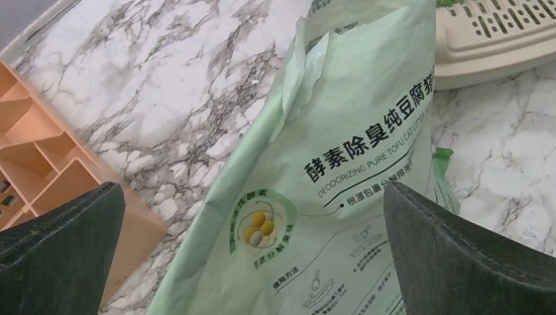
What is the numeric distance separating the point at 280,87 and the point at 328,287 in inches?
5.30

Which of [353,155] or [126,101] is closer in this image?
[353,155]

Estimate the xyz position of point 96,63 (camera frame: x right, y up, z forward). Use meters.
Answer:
(-0.240, 0.125, 0.568)

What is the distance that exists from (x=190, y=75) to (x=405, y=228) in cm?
44.1

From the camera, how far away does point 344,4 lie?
284 mm

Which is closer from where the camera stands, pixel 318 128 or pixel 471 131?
pixel 318 128

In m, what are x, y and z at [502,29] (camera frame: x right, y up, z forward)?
(0.188, 0.107, 0.363)

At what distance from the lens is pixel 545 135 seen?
0.413 m

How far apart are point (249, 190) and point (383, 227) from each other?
10.1cm

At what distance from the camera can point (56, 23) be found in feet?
2.004

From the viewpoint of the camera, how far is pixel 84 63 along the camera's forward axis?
572 mm

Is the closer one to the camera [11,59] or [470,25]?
[470,25]

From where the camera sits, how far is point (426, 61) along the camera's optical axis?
25.1 cm

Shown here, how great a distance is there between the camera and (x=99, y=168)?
45.2 centimetres

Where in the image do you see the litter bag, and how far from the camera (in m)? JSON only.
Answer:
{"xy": [316, 192], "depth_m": 0.246}

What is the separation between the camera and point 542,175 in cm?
40.2

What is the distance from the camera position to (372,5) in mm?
283

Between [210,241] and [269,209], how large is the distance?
0.048 meters
